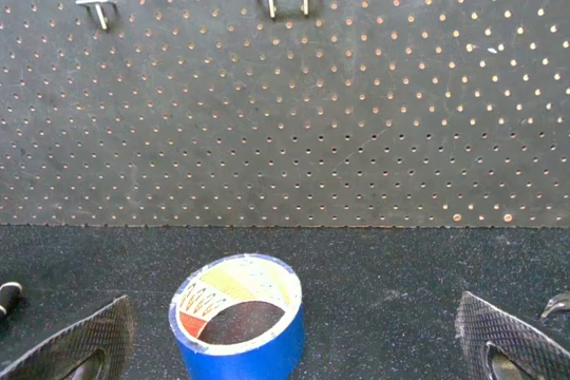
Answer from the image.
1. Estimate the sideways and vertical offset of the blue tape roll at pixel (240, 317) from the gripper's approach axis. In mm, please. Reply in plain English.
You'd move 49 mm left and 155 mm down.
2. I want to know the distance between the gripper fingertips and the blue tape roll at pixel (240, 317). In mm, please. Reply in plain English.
209 mm away.
